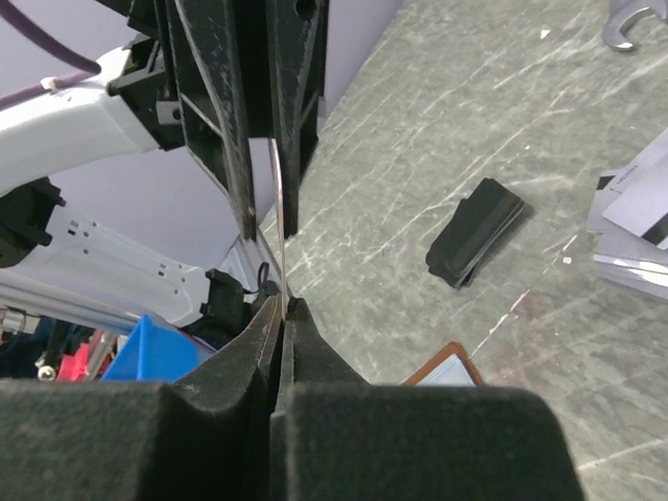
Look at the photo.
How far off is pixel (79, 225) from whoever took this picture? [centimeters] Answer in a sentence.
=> Pixel (79, 225) is at a depth of 44.6 centimeters.
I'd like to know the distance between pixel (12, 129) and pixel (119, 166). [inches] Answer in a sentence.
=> The estimated distance from pixel (119, 166) to pixel (12, 129) is 17.9 inches.
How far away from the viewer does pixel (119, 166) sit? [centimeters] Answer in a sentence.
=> The z-distance from the camera to pixel (119, 166) is 73.3 centimeters.
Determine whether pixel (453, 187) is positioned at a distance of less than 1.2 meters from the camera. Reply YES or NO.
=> YES
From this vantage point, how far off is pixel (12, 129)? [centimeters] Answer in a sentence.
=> The camera is separated from pixel (12, 129) by 30.2 centimeters.
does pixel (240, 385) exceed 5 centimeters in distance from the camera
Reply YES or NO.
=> YES
